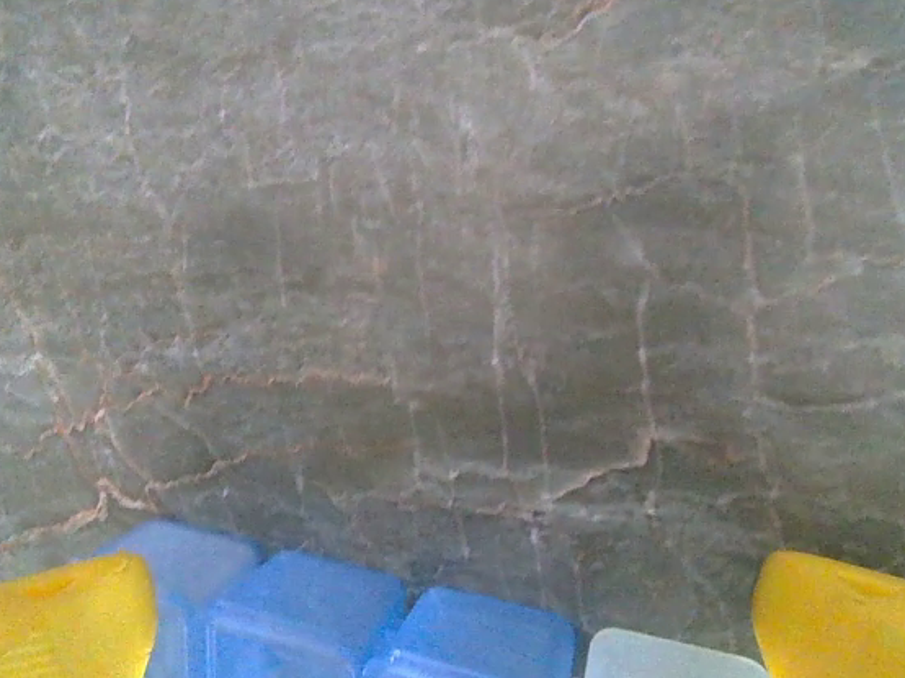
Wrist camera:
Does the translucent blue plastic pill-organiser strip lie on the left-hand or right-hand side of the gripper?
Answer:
left
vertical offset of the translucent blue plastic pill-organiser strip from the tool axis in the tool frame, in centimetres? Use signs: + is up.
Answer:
-0.7
